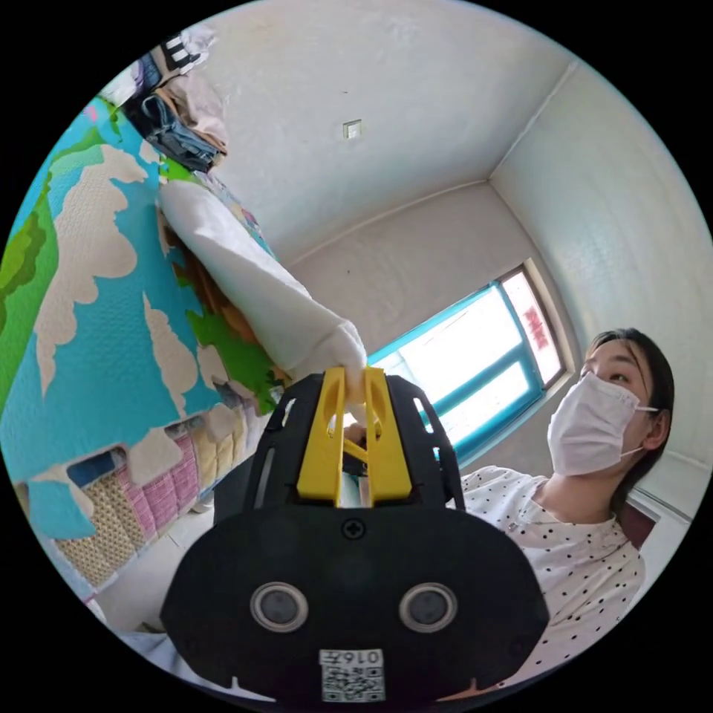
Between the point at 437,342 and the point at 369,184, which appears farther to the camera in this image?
the point at 437,342

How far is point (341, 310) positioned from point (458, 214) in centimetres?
199.9

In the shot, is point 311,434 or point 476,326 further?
point 476,326

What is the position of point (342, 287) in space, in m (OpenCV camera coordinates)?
(-0.223, -0.884, 2.304)

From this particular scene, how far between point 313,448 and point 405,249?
2.610 m

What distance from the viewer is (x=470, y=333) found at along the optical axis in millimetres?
2343

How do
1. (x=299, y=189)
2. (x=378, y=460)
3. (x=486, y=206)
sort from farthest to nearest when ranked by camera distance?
(x=486, y=206) > (x=299, y=189) > (x=378, y=460)

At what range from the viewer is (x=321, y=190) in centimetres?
129.9

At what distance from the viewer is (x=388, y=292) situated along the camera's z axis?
2.292 meters

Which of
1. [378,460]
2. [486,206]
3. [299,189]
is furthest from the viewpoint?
[486,206]

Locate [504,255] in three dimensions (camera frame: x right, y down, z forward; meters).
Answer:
(1.847, -1.391, 2.100)

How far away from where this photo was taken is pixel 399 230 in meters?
2.196

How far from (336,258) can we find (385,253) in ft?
1.927

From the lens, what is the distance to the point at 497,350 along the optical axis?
232.9cm

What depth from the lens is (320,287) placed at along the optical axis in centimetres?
230.7

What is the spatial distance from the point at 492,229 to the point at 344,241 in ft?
6.357

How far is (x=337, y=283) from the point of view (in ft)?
7.547

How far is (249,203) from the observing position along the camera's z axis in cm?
103.8

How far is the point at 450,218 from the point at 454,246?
40.6 cm

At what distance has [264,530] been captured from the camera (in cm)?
4.2

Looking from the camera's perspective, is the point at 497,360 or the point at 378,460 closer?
the point at 378,460

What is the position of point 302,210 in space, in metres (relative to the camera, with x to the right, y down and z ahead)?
(-0.487, -1.270, 1.416)

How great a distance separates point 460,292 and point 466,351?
0.712 meters
